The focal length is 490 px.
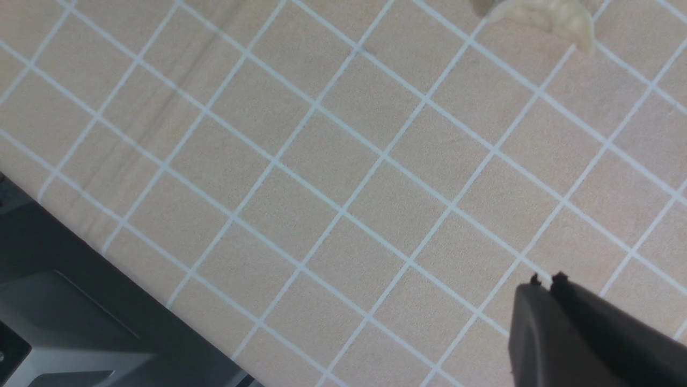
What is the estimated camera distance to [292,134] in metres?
0.281

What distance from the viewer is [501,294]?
280 mm

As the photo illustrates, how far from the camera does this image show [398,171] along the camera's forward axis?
0.917ft

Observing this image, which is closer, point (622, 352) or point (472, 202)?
point (622, 352)

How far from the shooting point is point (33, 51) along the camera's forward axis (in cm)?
28.4

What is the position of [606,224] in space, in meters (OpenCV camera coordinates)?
(0.143, 0.012, 0.277)

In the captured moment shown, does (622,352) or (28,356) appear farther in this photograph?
(28,356)

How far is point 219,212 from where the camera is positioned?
28.4cm

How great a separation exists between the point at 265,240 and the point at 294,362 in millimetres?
73

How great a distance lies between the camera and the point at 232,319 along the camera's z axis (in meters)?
0.285

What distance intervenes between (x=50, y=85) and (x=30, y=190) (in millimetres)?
63

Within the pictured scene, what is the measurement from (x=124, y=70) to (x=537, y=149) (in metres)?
0.241

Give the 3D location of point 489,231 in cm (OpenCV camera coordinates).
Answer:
(7.8, 1.6, 27.9)

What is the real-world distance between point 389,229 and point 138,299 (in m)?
0.328

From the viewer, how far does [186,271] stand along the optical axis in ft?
0.935

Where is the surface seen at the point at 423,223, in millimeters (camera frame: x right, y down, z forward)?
(40, 12, 280)

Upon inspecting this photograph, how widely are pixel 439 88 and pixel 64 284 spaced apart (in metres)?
0.426

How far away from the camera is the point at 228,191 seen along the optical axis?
28.3 cm

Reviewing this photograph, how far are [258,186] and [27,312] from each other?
0.216m

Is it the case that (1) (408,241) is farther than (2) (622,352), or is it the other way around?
(1) (408,241)

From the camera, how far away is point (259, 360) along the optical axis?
0.285m
